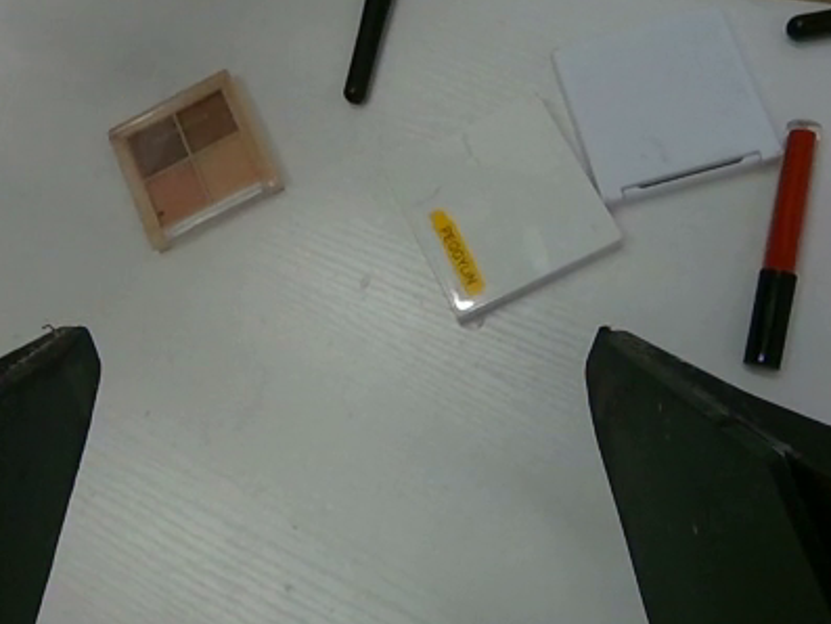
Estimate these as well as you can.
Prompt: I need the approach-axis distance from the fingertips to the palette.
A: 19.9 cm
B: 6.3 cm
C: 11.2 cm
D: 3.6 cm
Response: A: 19.9 cm

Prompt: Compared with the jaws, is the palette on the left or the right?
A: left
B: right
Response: A: left

